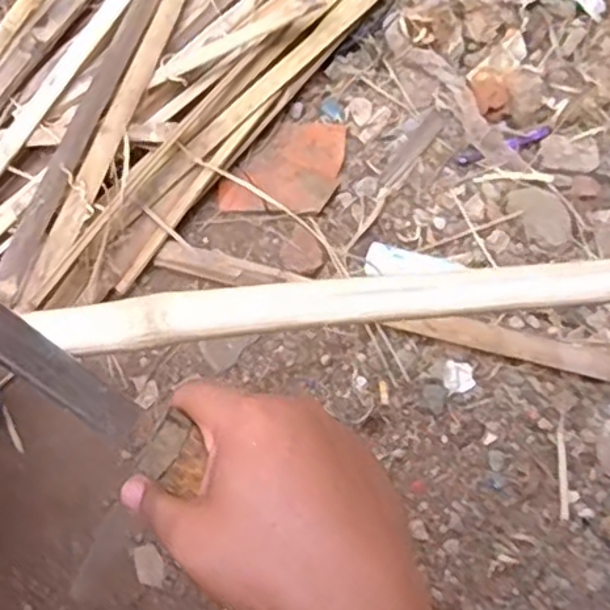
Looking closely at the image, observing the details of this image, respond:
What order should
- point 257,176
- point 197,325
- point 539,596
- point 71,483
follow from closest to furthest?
1. point 197,325
2. point 71,483
3. point 539,596
4. point 257,176

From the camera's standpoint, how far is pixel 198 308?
1.151ft

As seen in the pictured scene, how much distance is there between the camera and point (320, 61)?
3.027ft

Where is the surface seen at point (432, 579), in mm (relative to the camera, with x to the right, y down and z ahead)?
(125, 278, 776)

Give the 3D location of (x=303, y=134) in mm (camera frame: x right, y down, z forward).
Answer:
(-5, -205, 925)

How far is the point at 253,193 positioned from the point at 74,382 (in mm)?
576

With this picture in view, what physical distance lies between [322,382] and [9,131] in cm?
43.5

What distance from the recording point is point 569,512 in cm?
84.1

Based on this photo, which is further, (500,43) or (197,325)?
(500,43)

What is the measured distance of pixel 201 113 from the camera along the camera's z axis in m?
0.852

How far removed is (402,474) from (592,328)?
0.934ft

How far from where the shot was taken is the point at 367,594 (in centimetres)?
26.9

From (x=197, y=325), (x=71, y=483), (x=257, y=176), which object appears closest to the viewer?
(x=197, y=325)

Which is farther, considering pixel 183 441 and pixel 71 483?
pixel 71 483

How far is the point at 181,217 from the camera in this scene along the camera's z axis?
2.748 ft

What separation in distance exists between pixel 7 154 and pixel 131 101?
0.482ft

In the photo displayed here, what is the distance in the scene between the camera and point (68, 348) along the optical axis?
13.04 inches

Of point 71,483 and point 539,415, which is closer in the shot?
point 71,483

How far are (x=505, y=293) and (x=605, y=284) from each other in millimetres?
50

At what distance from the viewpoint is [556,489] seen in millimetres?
848

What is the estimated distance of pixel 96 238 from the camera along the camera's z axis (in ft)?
2.484

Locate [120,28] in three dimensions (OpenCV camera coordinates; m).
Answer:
(-0.211, -0.312, 0.842)

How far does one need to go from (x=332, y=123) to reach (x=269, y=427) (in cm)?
68.5
